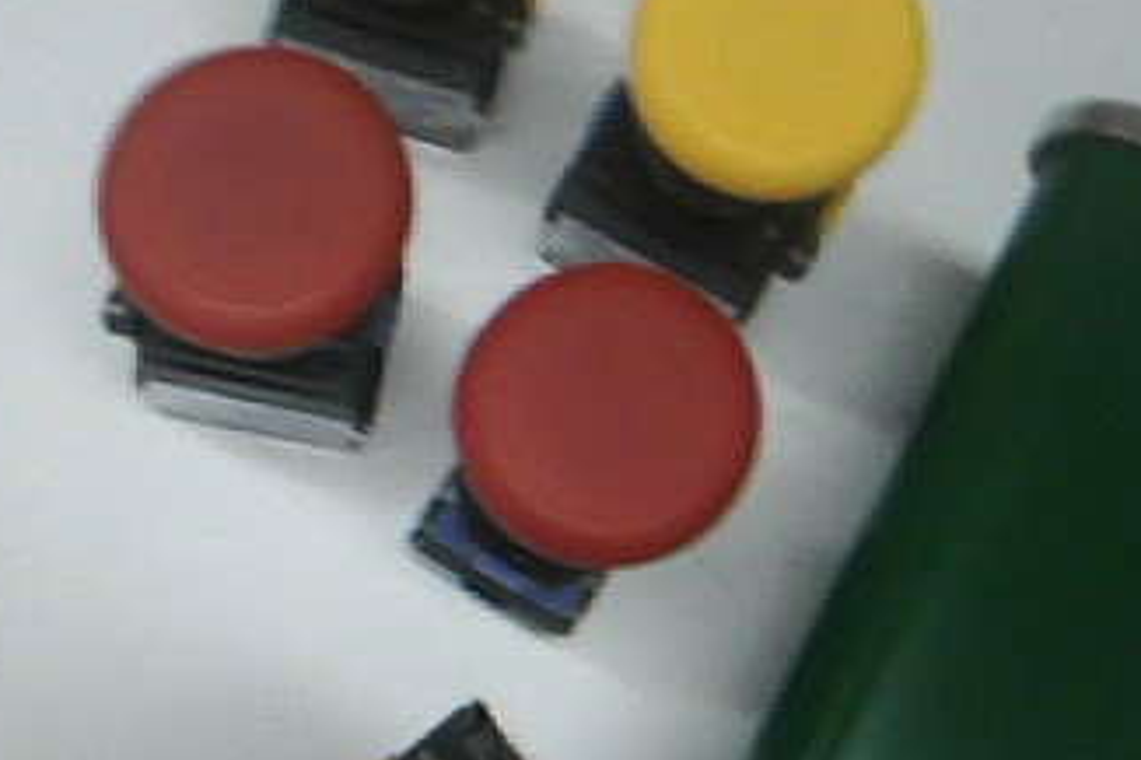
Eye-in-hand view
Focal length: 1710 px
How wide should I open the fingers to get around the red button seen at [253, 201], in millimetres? 37 mm
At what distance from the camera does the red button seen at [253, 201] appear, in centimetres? 20.8 cm
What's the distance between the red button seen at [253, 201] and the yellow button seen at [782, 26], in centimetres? 7.0 cm
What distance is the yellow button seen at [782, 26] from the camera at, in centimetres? 21.7 cm
